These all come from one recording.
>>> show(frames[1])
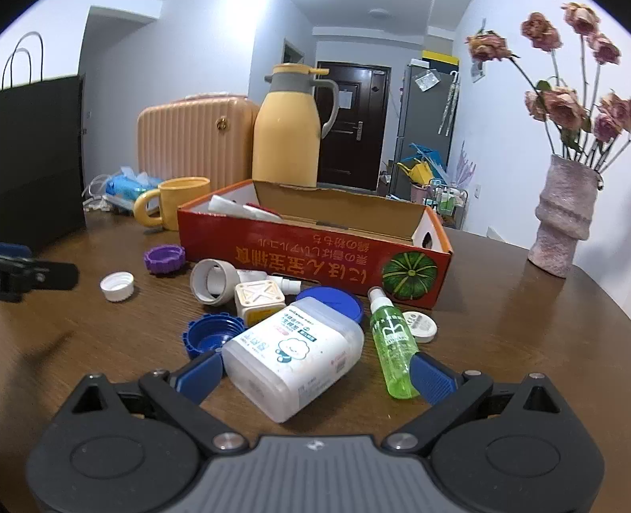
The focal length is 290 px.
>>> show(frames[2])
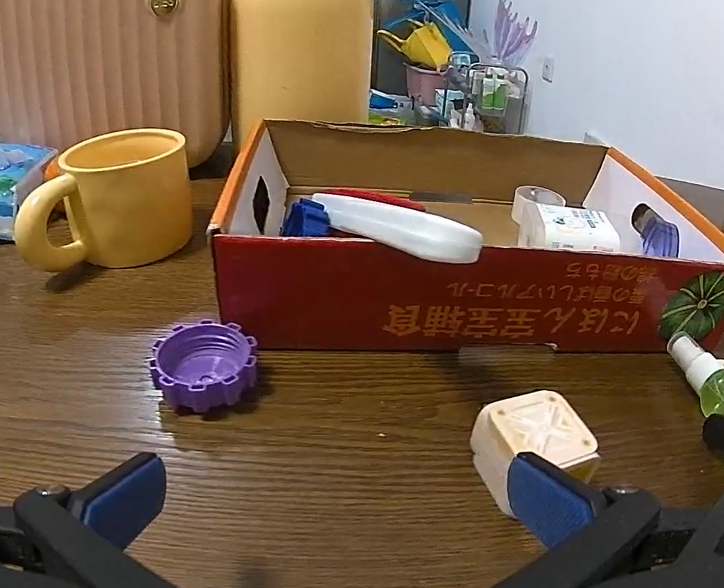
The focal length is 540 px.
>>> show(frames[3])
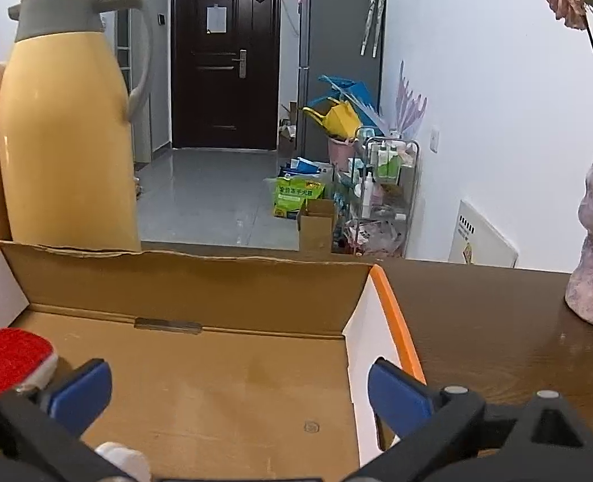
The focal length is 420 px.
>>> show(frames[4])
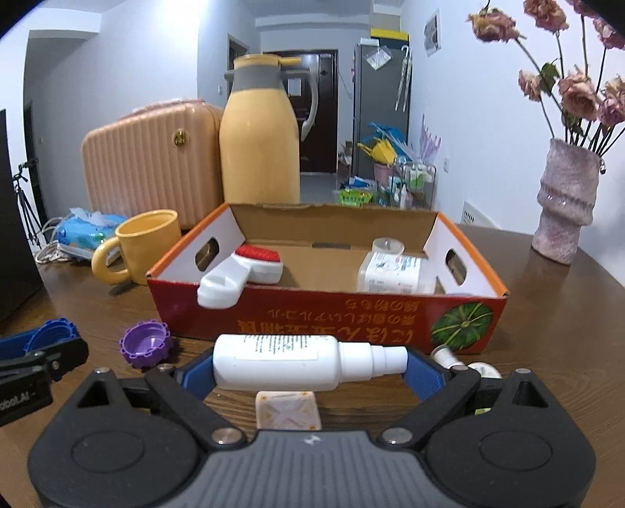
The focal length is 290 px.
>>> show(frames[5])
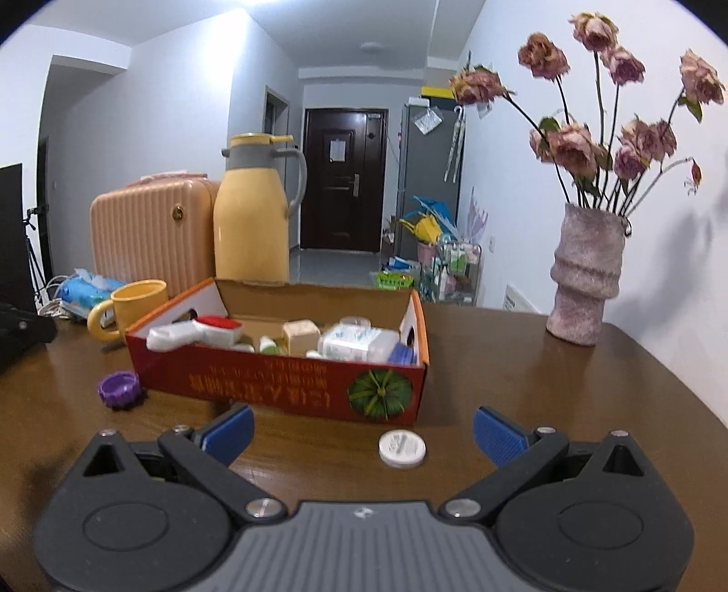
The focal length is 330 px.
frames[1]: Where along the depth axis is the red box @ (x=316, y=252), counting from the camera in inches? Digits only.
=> 12.6
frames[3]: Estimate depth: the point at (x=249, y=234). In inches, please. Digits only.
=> 100.0
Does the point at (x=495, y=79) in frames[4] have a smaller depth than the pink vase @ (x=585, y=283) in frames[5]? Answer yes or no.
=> No.
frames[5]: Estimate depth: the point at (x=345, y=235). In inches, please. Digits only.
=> 185.9
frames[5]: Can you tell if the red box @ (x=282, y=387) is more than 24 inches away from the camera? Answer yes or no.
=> No.
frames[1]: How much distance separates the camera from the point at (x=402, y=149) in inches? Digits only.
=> 111.7
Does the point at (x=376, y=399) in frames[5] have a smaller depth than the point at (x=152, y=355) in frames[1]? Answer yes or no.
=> No.
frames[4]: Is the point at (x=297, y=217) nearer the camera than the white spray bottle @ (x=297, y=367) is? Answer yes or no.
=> No.
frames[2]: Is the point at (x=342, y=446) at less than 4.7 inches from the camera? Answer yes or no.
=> No.
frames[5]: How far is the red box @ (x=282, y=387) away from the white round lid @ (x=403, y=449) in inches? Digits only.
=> 5.0
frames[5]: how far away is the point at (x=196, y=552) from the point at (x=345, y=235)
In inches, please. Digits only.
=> 192.3
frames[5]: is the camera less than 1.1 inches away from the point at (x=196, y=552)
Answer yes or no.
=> No.
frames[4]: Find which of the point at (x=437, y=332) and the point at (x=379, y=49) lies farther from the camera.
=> point at (x=379, y=49)
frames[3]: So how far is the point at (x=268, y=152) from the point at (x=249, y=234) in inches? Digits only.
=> 84.9
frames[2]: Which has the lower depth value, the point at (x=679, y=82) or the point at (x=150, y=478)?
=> point at (x=150, y=478)
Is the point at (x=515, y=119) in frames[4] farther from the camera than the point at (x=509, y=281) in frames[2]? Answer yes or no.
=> Yes.
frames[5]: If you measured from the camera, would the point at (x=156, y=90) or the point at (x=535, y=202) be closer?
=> point at (x=535, y=202)
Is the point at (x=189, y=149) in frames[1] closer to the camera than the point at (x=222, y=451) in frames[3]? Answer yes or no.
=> No.
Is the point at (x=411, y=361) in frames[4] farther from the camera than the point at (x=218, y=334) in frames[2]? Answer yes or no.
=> No.
